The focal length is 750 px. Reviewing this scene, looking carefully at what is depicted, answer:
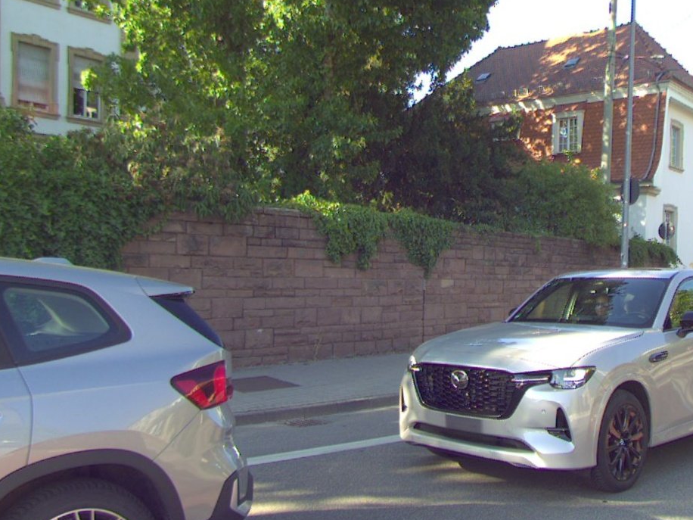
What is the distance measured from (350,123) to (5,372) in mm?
11760

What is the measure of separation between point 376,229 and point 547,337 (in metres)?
7.75

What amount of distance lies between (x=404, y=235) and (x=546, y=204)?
24.2ft

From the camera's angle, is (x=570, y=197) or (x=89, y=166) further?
(x=570, y=197)

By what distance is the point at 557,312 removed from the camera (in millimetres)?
6597

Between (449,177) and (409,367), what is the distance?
12340 mm

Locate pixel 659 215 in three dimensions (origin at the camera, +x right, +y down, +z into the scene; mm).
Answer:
(11012, -1517, 25603)

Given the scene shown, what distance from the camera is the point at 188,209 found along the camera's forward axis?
11020 mm

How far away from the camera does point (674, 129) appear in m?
26.9

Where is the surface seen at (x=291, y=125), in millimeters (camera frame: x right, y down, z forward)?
(-992, -2414, 14228)

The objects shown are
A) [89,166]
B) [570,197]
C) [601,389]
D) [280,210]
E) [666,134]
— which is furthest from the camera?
[666,134]

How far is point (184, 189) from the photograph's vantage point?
35.6 feet

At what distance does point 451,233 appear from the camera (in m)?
15.0

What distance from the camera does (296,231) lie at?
40.2ft

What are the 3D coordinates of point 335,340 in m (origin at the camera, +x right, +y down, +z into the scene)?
(-0.17, 1.33, 12.81)

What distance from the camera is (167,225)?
1085cm

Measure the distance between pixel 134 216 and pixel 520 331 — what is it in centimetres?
634

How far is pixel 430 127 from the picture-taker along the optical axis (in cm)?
1683

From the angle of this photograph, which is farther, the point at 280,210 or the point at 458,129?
the point at 458,129

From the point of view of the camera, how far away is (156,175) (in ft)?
36.1

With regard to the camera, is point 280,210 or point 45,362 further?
point 280,210

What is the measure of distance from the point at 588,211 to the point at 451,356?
48.3 ft

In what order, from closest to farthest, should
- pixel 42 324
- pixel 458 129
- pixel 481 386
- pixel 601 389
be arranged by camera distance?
pixel 42 324 → pixel 601 389 → pixel 481 386 → pixel 458 129
